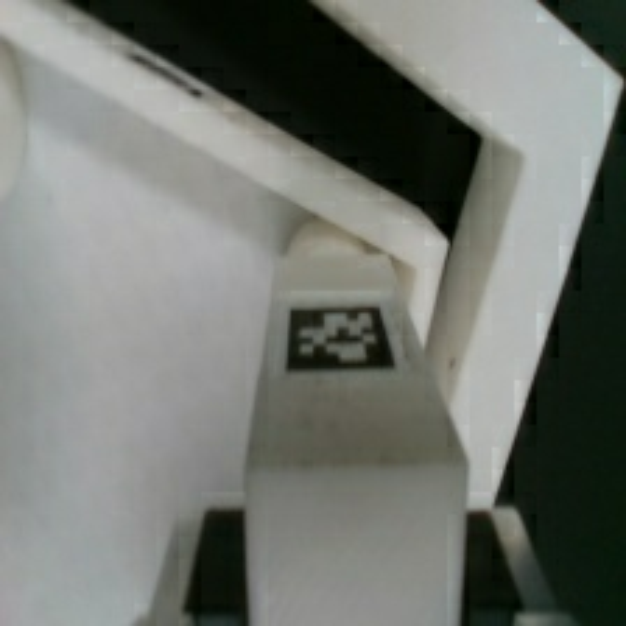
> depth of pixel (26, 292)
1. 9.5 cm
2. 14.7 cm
2
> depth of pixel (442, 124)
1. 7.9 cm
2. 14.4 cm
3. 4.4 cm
2
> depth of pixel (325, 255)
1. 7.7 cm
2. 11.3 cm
2
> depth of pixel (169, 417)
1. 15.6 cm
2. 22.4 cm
1
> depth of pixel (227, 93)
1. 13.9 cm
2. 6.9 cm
1
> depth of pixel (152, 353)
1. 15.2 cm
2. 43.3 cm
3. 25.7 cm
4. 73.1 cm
1
